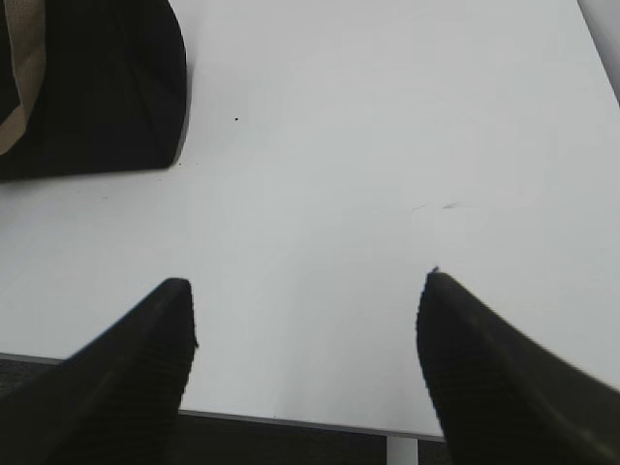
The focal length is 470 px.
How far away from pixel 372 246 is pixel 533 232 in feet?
0.41

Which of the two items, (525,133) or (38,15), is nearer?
(38,15)

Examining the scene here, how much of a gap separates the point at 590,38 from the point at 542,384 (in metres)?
0.52

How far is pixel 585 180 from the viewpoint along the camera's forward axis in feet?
1.29

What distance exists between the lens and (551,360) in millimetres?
81

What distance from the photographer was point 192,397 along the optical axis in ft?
1.04

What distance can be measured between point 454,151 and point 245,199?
7.32 inches

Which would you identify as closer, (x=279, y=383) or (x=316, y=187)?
(x=279, y=383)

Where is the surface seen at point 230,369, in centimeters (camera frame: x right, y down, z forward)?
(-5.6, 10.6, 32.6)

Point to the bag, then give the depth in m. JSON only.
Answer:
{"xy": [98, 87], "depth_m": 0.364}

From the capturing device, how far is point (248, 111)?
0.45 m

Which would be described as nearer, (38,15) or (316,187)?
(38,15)

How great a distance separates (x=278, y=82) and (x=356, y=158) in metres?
0.12

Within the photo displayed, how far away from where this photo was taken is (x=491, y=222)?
0.38m

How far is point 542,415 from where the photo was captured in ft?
0.21

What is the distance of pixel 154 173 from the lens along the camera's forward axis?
41.7 centimetres

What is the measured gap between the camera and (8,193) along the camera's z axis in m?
0.41

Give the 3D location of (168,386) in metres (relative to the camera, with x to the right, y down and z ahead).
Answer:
(-0.030, 0.036, 0.101)
